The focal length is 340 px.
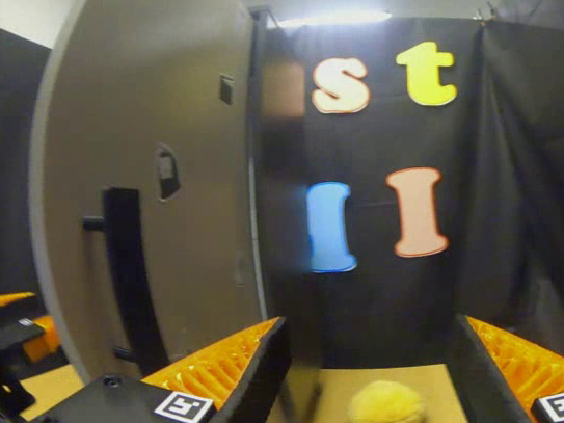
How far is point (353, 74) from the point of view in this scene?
1050 mm

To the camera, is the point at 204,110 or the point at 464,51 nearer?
the point at 204,110

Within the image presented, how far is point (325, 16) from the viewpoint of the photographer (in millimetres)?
1202

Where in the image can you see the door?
(151, 164)

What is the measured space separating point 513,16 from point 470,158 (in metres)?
0.582

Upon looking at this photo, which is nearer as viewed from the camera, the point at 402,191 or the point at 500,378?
the point at 500,378

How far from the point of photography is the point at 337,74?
105.5cm

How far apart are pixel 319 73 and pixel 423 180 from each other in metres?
0.559

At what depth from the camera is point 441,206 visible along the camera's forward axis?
1.005 m

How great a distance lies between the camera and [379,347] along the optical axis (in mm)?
1057

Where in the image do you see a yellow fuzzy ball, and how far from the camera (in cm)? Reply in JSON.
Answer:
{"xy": [386, 408], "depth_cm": 56.1}

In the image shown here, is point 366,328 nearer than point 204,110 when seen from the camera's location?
No

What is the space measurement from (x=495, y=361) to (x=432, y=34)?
1.318 meters

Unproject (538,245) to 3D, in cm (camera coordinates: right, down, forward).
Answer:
(74.8, 13.9, 76.6)

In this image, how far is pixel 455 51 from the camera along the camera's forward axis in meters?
0.979

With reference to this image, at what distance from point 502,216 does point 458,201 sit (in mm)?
164

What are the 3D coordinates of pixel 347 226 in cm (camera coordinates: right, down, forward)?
(20.8, 5.4, 104.7)

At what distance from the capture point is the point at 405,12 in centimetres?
110.4

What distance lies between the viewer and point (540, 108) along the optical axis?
0.623m
